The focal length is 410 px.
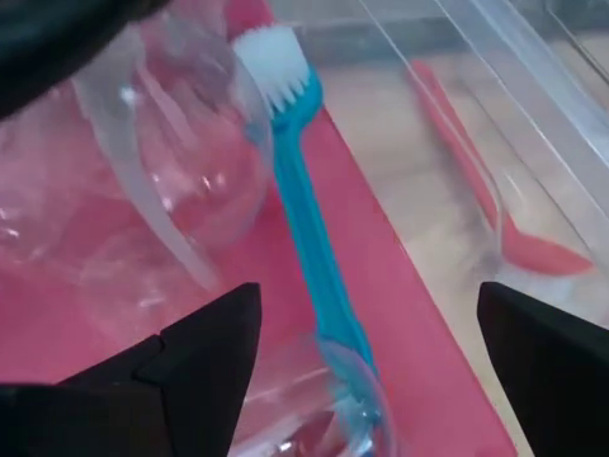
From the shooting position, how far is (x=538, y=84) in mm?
342

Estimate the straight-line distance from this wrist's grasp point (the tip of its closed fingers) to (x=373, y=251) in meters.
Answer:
0.116

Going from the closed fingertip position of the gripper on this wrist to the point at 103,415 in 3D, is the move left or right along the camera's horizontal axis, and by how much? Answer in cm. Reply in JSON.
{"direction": "left", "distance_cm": 4.1}

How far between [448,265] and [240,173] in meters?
0.129

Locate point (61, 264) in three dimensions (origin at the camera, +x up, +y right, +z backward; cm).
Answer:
(-1.6, -10.4, -18.4)

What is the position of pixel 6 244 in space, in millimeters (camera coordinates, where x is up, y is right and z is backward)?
(-7, -124, -180)

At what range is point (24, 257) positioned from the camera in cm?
18.1

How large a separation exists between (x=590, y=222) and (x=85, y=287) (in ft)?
1.041

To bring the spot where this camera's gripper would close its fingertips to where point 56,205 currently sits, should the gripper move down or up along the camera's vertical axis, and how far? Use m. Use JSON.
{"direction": "up", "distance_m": 0.030}

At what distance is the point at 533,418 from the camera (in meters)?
0.080

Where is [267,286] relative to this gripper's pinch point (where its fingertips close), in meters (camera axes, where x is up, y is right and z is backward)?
(-0.007, -0.036, -0.090)

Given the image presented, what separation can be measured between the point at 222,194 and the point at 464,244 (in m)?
0.147

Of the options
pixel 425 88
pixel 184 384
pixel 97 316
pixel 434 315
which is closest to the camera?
pixel 184 384

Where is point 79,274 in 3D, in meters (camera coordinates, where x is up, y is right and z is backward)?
(-0.020, -0.097, -0.184)

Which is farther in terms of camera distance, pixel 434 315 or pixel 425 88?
pixel 425 88

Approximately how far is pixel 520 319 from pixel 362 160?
18.3 cm

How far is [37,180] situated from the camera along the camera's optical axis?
0.188m

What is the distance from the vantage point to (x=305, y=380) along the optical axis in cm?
17.6

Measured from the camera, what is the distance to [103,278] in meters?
0.185

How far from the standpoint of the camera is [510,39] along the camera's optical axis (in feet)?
1.173

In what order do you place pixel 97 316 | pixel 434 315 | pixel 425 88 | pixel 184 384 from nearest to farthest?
pixel 184 384, pixel 97 316, pixel 434 315, pixel 425 88

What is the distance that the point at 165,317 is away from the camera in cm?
18.3

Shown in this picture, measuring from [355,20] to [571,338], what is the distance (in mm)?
302

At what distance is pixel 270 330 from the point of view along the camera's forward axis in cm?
18.8

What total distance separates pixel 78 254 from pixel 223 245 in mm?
62

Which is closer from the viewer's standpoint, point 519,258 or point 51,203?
point 51,203

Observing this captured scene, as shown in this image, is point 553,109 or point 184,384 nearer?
point 184,384
